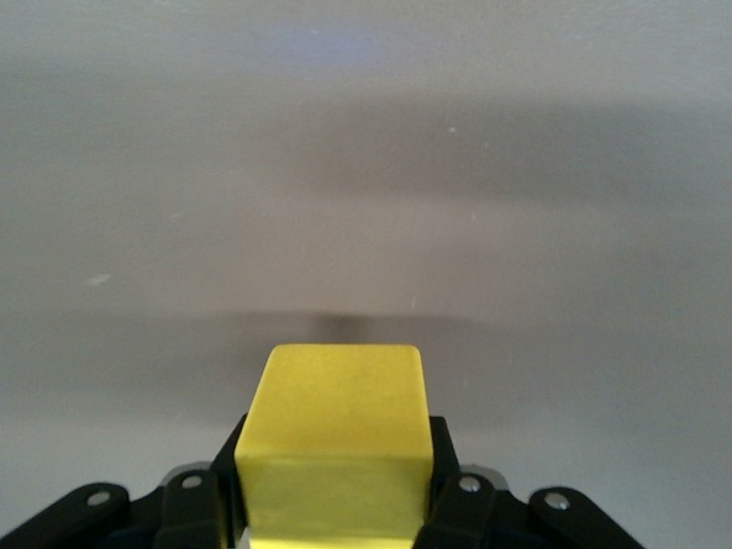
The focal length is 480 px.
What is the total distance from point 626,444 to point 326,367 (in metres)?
0.169

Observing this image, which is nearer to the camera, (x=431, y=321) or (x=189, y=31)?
(x=189, y=31)

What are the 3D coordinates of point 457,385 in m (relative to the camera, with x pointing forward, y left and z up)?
(0.210, -0.040, -0.049)

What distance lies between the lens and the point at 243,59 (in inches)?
6.01

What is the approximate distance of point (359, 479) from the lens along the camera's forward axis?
4.55 inches

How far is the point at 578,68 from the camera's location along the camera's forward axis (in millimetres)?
154

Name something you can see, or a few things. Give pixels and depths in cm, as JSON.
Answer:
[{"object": "yellow block", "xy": [338, 413], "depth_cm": 12.7}]

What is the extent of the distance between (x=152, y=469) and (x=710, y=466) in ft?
0.903

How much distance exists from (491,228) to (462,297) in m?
0.031

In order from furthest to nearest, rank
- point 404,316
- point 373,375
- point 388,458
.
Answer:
point 404,316 → point 373,375 → point 388,458

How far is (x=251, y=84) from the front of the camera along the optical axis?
156mm

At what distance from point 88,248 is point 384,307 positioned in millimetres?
115

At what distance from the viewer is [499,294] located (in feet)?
0.624

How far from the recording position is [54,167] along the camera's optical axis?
0.549 ft

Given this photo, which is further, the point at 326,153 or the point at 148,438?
the point at 148,438

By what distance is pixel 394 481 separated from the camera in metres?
0.116

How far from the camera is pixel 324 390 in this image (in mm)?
135

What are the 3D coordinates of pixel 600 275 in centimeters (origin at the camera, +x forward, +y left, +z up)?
(18.7, -9.4, 0.0)
